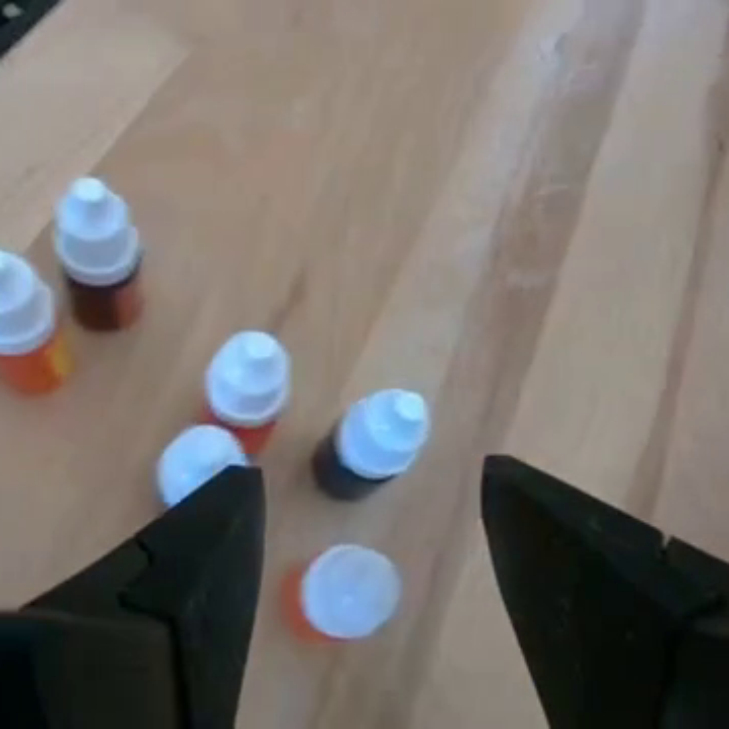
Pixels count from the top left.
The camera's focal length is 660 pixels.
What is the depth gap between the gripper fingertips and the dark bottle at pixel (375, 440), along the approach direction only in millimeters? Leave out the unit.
24
